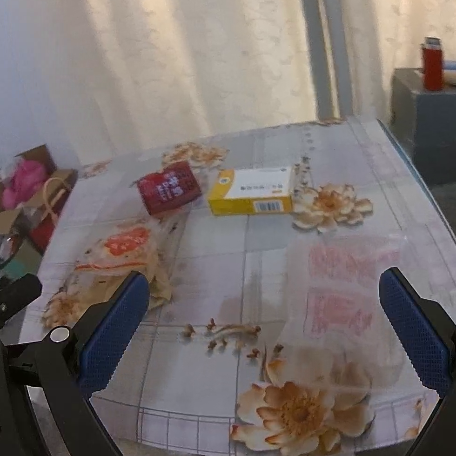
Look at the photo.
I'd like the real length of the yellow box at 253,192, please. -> 11.6 centimeters.
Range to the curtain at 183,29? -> 94.6 centimeters.
